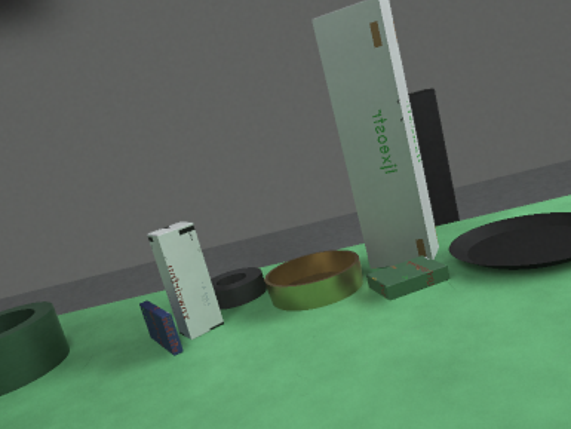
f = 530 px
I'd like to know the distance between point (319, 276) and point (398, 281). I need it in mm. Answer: 111 mm
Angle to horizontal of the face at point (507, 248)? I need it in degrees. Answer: 0 degrees
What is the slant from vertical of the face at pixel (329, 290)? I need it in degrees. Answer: 4 degrees
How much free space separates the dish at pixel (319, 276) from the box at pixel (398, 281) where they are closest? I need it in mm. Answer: 8 mm
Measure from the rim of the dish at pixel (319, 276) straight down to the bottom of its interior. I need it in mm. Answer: 21 mm
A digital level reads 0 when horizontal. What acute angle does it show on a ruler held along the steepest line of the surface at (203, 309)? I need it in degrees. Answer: 90 degrees
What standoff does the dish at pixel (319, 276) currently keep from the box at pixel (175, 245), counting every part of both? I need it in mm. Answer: 47 mm
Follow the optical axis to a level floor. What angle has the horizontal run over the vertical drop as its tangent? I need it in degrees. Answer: 79 degrees
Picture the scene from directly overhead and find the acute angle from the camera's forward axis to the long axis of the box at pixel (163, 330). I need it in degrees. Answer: 29 degrees
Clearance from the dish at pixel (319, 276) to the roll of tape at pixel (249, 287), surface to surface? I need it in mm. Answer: 16 mm
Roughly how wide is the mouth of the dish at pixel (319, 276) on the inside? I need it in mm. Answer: 84 mm
